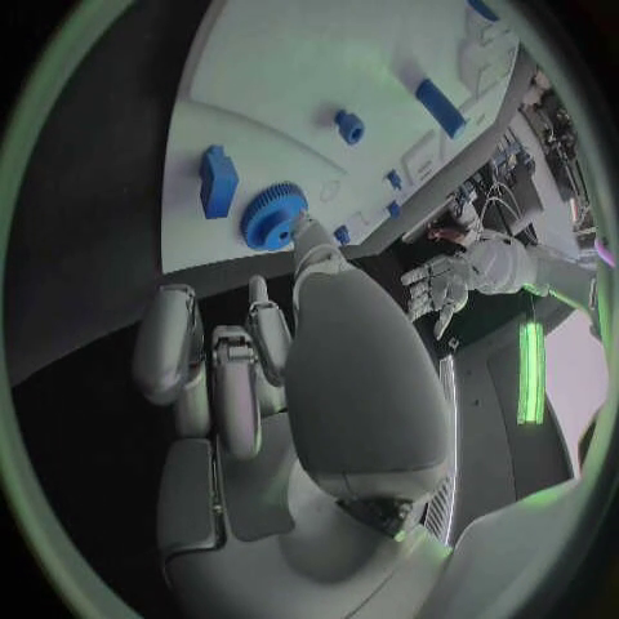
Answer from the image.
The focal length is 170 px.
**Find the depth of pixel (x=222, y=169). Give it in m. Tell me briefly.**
Pixel (x=222, y=169) appears at a camera distance of 0.066m.

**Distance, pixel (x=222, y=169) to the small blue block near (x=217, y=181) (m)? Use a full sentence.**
The straight-line distance between pixel (x=222, y=169) and the small blue block near (x=217, y=181) is 0.007m.

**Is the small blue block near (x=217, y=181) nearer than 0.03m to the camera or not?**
No

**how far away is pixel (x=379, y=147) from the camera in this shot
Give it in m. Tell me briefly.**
The camera's distance to pixel (x=379, y=147) comes out to 0.128m.

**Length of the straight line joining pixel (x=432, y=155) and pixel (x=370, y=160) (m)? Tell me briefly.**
The Euclidean distance from pixel (x=432, y=155) to pixel (x=370, y=160) measures 0.131m.

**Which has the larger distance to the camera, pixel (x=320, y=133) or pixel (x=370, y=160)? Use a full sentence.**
Given pixel (x=320, y=133) and pixel (x=370, y=160), the farther one from the lens is pixel (x=370, y=160).

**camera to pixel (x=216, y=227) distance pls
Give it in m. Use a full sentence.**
From where the picture was taken, pixel (x=216, y=227) is about 0.119m away.

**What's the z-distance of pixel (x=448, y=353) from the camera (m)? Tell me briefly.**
The z-distance from the camera to pixel (x=448, y=353) is 2.309m.

